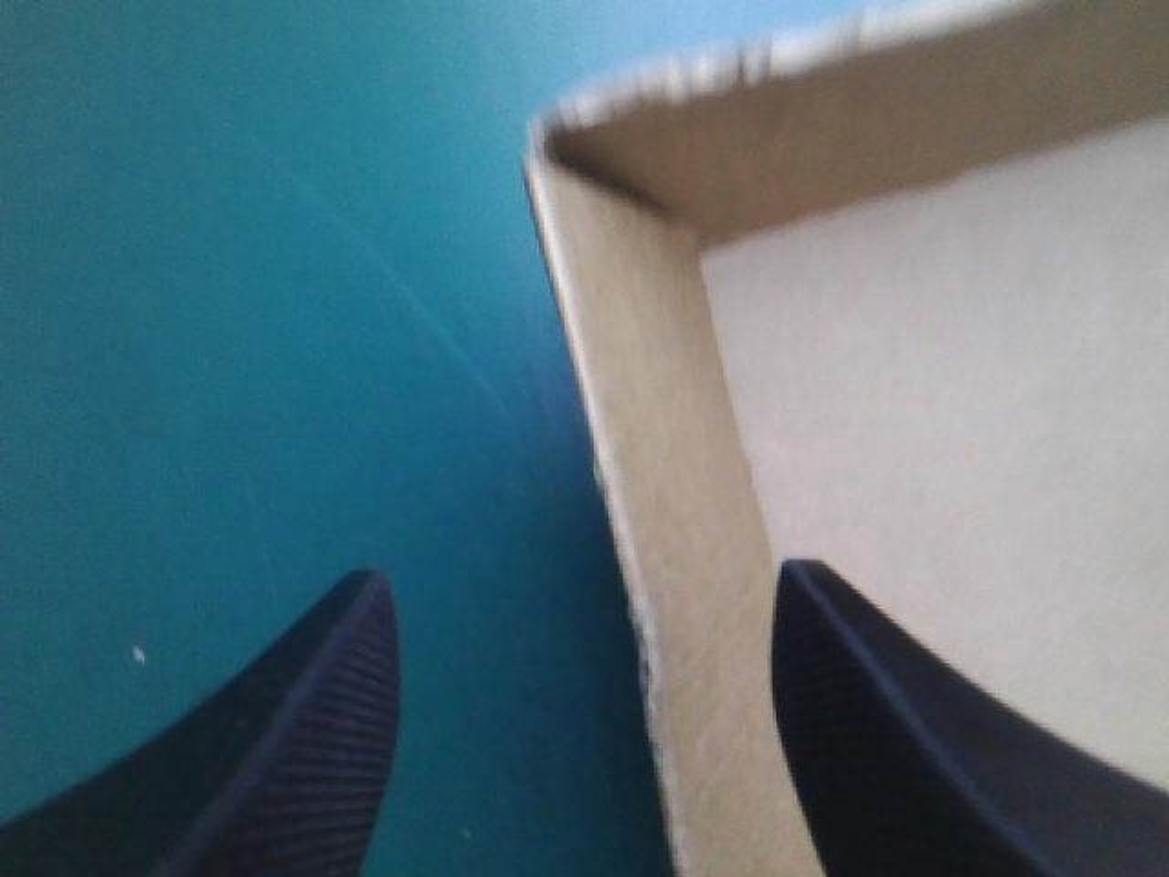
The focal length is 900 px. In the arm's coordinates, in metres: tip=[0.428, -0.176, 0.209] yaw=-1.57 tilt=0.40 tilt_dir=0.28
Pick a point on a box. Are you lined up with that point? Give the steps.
Box: at (859, 256)
Spot straight below the gripper: (638, 516)
Gap right in the image ≈ 0.061 m
Gap up in the image ≈ 0.069 m
Image right, in the arm's axes = (cos(yaw), sin(yaw)) = (cos(-1.57), sin(-1.57)) = (0.001, -1.000)
Image up, in the arm's axes = (-sin(yaw), cos(yaw)) = (1.000, 0.001)
Move = gap right · image right + gap up · image up = 0.061 · (0.001, -1.000) + 0.069 · (1.000, 0.001) = (0.069, -0.061) m
Target = tip + move = (0.428, -0.176) + (0.069, -0.061) = (0.497, -0.237) m
Distance to move = √(0.069² + (-0.061)²) = 0.092 m
Lined up (within 0.02 m)? 0.092 ≥ 0.02, so no
